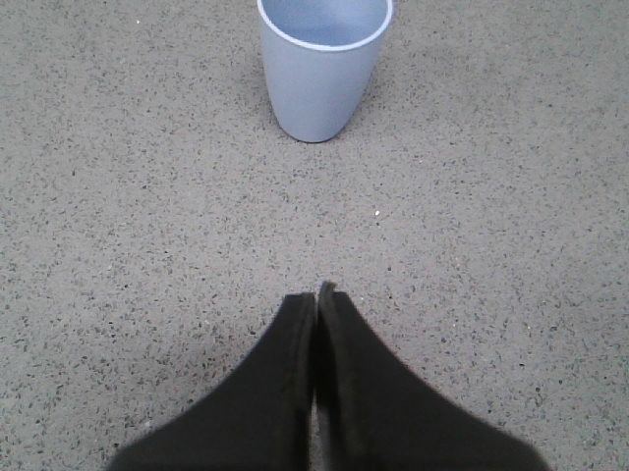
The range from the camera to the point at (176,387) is eleven inches.
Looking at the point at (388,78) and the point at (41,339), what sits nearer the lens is the point at (41,339).
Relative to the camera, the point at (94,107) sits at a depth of fourteen inches.
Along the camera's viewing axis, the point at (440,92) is fifteen inches out.
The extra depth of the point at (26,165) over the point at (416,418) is ten inches.
